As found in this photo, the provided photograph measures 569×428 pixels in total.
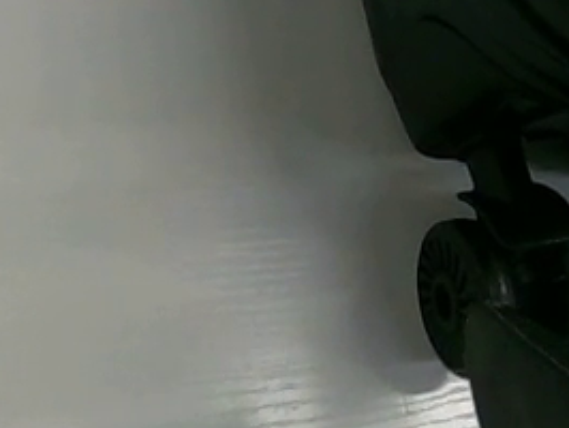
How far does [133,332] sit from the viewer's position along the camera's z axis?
273mm

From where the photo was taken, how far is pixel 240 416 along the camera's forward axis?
27.0 cm

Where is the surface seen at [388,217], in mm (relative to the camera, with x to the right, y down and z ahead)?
(37, 1, 301)

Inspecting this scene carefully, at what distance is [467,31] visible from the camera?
0.232 metres

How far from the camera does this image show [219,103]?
0.304 meters

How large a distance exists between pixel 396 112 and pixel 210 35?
0.075 meters

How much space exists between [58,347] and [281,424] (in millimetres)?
76

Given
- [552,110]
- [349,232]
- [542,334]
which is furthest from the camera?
[349,232]

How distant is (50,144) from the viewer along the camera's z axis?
0.945 ft

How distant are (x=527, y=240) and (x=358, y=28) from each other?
0.115 metres

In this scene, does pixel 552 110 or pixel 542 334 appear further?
pixel 552 110

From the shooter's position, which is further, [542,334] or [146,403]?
[146,403]

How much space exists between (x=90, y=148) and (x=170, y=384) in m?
0.086

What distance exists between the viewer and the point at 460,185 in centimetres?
31.0

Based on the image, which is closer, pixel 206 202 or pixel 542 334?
pixel 542 334

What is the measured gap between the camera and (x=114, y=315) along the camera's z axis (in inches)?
10.76

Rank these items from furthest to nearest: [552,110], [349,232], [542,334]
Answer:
1. [349,232]
2. [552,110]
3. [542,334]

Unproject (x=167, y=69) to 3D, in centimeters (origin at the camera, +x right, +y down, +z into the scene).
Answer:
(-4.3, -5.3, 30.4)

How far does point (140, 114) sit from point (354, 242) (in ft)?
0.290

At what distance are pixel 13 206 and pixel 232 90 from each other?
8.8 cm

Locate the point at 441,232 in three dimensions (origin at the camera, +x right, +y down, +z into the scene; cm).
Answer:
(5.1, 0.6, 27.3)

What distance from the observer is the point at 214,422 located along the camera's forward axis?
268 millimetres

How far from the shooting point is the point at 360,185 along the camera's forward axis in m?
0.303
